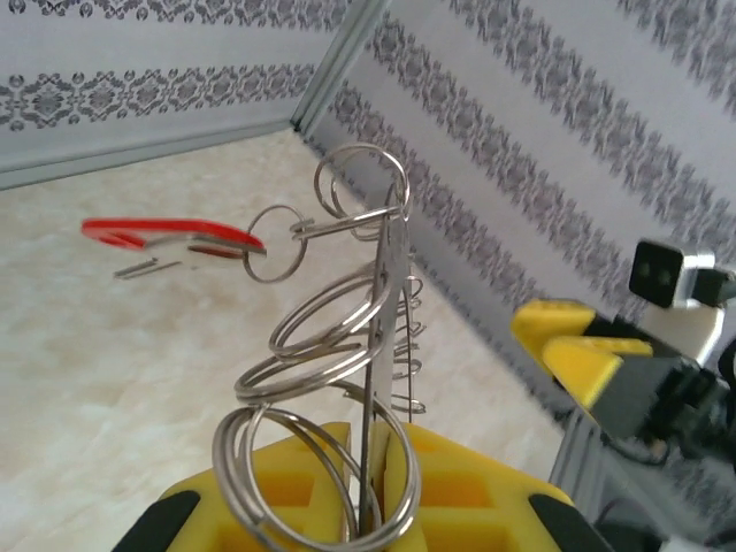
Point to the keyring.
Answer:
(385, 288)

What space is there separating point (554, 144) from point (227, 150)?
0.489m

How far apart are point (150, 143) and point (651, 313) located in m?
0.618

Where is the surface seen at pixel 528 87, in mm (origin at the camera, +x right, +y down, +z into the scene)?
(242, -276, 647)

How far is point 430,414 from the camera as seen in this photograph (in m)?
0.615

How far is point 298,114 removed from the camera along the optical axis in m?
0.856

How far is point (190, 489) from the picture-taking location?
2.56 inches

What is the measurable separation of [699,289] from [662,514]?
67.9 centimetres

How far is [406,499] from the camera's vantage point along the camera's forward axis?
0.061 metres

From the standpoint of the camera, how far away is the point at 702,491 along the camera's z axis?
2.358ft

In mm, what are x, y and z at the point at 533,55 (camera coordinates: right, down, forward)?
(242, -314, 628)

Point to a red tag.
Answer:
[173, 229]

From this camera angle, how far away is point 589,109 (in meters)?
0.615

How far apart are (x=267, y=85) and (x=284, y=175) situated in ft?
0.492

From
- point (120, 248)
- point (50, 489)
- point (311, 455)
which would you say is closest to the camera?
point (311, 455)

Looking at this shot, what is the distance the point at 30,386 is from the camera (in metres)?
0.389

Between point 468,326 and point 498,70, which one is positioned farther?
point 468,326

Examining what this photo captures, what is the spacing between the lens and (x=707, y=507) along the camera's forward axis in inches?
28.35

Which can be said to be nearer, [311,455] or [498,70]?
[311,455]
